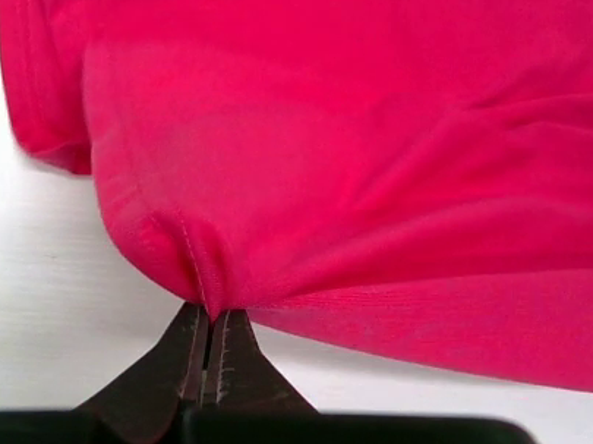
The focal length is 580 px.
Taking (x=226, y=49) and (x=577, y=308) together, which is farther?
(x=577, y=308)

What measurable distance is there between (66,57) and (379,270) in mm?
207

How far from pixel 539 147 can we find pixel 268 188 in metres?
0.172

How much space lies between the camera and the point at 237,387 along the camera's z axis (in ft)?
0.286

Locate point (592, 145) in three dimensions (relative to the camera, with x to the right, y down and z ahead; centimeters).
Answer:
(18.0, -4.6, 37.2)

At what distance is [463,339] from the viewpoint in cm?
36.1

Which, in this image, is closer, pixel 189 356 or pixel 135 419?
pixel 135 419

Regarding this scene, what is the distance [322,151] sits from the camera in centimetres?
32.3

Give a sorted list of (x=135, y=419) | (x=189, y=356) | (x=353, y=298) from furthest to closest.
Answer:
(x=353, y=298)
(x=189, y=356)
(x=135, y=419)

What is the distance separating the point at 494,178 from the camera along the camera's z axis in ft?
1.179

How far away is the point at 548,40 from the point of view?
1.213ft

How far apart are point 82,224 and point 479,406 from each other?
28.0cm

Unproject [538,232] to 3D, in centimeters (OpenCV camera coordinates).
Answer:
(14.7, 0.7, 36.7)

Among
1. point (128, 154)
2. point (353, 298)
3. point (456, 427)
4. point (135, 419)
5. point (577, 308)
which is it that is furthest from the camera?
point (577, 308)

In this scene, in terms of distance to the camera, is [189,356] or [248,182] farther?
[248,182]

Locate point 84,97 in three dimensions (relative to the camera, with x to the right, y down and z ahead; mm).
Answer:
(-109, -64, 288)

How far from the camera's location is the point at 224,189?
0.301 metres

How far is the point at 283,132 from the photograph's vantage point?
318mm

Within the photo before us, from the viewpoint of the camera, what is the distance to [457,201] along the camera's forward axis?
0.353 meters

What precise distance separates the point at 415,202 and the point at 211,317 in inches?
9.22

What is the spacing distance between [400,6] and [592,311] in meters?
0.224

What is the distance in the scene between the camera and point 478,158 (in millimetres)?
353

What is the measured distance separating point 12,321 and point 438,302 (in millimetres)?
246
